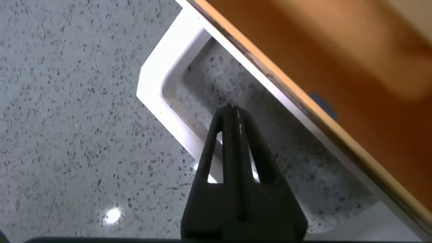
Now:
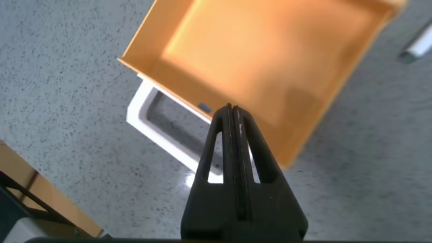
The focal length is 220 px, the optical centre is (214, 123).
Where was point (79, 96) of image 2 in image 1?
[13, 118]
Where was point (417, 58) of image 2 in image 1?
out of view
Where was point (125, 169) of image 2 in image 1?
[68, 231]
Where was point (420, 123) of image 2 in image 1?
out of view
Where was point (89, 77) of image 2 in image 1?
[24, 94]
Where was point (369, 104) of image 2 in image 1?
out of view
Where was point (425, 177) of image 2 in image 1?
out of view
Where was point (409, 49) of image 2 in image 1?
out of view
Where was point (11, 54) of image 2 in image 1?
out of view
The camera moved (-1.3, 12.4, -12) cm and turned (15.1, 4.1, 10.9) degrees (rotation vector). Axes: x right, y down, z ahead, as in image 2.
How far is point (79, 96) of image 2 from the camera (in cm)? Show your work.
In image 1: (13, 118)
Lens distortion: small
Without the rotation = (13, 118) rotated by (-15.1, -4.1, -10.9) degrees = (-22, 224)
Shift in y = 224 − 96 = 128 px
Pixels from centre = 224 − 123 = 101 px
Depth = (focal length × move down − pixels from centre × move ahead) / shift = (220 × 12.4 − 101 × (-12)) / 128 = (2728 − (-1212)) / 128 = 3940 / 128 = 30.8 cm
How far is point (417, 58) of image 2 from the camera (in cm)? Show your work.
In image 1: out of view, so can't triangulate
Depth ≈ 22.4 cm
